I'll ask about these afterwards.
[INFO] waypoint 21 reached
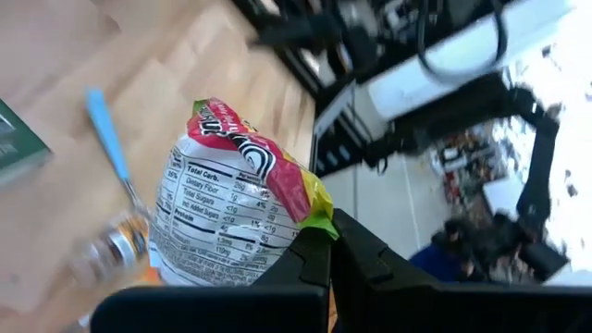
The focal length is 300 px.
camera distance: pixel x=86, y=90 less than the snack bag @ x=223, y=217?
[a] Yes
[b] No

b

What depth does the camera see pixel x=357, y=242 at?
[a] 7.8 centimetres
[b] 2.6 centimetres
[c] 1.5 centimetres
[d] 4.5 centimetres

a

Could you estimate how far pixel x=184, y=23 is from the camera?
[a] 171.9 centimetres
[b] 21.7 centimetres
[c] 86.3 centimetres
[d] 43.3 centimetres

d

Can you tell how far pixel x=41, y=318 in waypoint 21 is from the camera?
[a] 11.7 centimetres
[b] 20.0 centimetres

b

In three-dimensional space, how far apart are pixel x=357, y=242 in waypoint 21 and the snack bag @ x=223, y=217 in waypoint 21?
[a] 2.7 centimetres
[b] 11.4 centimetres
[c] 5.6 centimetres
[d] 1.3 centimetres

c

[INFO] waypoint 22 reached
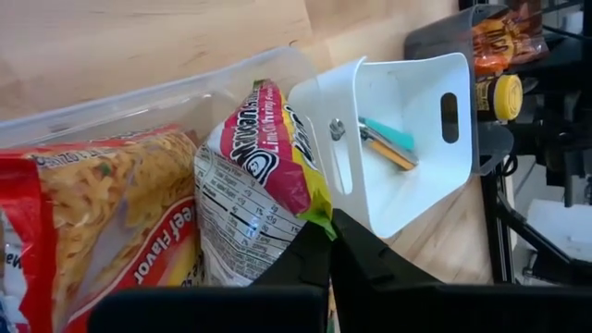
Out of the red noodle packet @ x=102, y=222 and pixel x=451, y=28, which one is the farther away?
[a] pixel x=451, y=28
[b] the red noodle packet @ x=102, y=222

a

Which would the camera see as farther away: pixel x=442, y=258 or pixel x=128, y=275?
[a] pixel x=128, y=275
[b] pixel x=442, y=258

b

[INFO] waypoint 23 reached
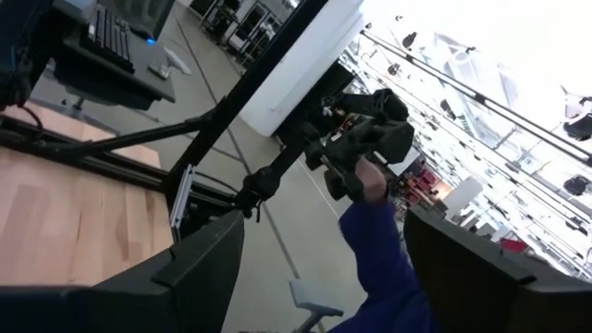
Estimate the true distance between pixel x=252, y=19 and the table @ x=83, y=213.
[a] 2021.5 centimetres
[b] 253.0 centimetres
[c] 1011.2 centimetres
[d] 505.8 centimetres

d

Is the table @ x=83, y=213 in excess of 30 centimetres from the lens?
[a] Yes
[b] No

a

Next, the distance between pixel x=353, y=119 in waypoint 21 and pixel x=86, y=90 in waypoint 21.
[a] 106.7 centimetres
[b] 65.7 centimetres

b

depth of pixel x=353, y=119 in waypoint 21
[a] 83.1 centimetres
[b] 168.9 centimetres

a

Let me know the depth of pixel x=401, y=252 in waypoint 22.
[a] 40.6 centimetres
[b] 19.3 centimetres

a

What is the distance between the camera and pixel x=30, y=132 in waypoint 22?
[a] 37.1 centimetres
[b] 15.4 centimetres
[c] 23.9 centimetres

b

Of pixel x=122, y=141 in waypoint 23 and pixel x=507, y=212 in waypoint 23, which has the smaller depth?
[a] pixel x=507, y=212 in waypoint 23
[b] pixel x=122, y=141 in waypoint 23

b

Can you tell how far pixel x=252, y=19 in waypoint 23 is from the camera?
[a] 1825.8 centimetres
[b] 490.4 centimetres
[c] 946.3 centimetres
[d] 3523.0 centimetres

b

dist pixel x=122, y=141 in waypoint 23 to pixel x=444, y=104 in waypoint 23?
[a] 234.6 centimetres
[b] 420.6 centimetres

b

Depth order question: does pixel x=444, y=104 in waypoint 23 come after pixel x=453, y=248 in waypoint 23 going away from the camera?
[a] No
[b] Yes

b

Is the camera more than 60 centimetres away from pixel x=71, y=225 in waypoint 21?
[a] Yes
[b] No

b

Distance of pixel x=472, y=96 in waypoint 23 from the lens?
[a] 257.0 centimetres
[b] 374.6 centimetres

b

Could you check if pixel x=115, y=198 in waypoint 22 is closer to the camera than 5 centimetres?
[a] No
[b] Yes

a

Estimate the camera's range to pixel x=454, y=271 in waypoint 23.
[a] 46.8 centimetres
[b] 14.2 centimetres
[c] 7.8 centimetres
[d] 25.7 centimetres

c

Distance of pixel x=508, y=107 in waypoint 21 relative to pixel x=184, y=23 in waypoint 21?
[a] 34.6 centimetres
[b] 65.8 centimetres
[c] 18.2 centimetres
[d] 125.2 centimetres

b

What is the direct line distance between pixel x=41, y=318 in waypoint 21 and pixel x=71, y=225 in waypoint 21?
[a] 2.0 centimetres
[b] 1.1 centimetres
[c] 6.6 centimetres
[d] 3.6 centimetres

c

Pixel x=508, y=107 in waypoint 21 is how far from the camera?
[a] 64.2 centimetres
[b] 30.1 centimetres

a

